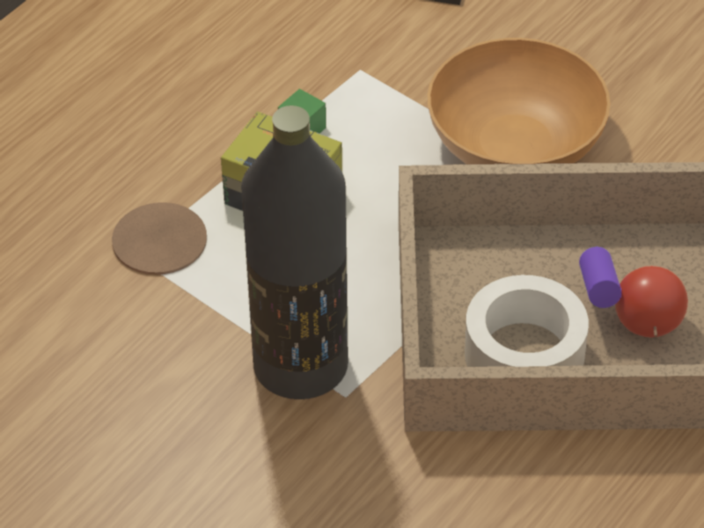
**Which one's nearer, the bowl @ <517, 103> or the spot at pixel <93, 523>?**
the spot at pixel <93, 523>

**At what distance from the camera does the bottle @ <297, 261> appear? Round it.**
approximately 1.8 meters

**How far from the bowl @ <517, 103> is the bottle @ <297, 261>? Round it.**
approximately 0.5 meters

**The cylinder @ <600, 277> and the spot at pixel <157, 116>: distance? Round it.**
approximately 0.5 meters

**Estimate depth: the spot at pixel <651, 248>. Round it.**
approximately 2.0 meters

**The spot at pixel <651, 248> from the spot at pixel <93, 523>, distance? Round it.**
approximately 0.6 meters

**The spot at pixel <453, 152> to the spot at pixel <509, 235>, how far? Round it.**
approximately 0.1 meters

